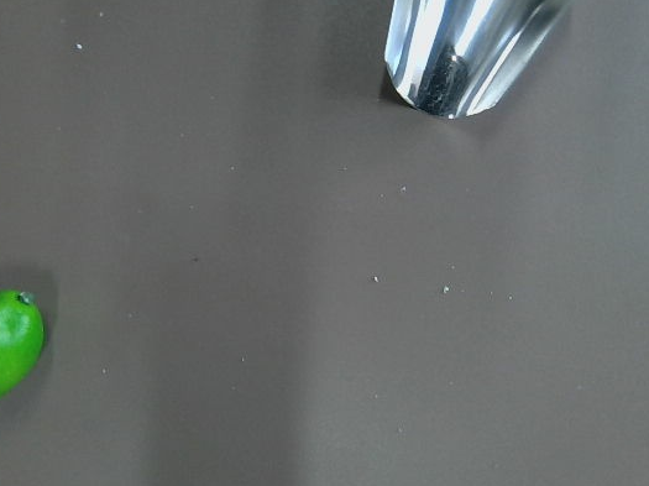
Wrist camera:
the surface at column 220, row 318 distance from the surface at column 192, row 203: 7.1 centimetres
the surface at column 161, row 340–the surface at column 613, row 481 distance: 27.6 centimetres
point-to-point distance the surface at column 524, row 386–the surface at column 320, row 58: 22.7 centimetres
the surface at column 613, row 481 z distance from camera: 33.5 centimetres
